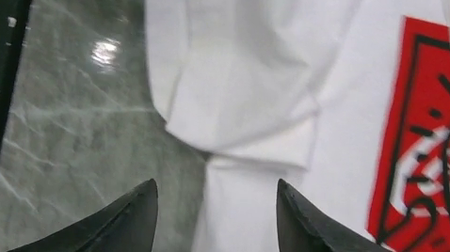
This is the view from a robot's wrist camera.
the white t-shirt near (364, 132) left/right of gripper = right
